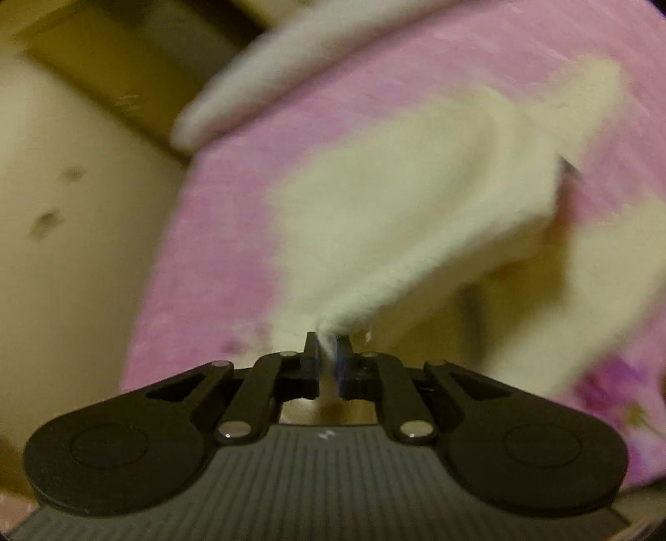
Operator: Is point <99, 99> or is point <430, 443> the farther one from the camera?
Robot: point <99, 99>
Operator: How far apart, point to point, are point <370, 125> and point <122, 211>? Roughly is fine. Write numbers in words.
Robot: one hundred fifty-five centimetres
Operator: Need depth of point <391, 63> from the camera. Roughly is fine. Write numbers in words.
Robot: fifty-two centimetres
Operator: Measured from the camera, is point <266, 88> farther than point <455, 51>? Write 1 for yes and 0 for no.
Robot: 1
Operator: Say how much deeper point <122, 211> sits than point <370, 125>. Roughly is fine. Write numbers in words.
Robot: ninety-seven centimetres
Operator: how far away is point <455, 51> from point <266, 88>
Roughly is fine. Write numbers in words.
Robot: fifty-three centimetres
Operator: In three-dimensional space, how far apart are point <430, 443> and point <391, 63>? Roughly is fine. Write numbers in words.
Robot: sixty-five centimetres
